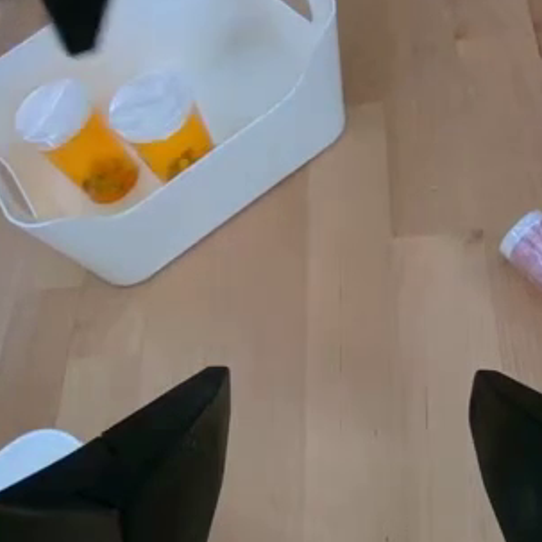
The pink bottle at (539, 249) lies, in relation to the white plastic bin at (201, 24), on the right side of it in the image.
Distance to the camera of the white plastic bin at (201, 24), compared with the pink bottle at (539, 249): farther.
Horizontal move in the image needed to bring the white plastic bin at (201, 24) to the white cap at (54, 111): left.
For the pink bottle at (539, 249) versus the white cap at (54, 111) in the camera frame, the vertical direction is down.
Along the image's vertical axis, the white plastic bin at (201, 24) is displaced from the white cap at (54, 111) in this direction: up.
